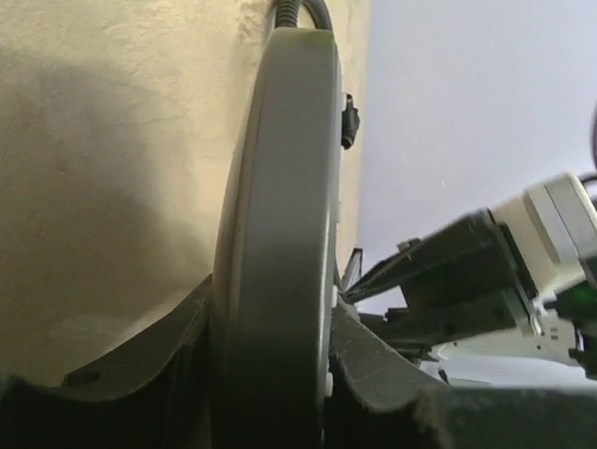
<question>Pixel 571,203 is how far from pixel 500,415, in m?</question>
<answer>0.239 m</answer>
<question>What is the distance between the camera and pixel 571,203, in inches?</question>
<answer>9.2 in</answer>
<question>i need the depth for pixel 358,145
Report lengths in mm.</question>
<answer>872 mm</answer>
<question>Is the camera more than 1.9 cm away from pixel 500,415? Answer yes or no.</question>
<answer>Yes</answer>
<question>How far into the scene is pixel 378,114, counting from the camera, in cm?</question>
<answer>96.2 cm</answer>
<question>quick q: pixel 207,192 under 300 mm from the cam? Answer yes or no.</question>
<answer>Yes</answer>
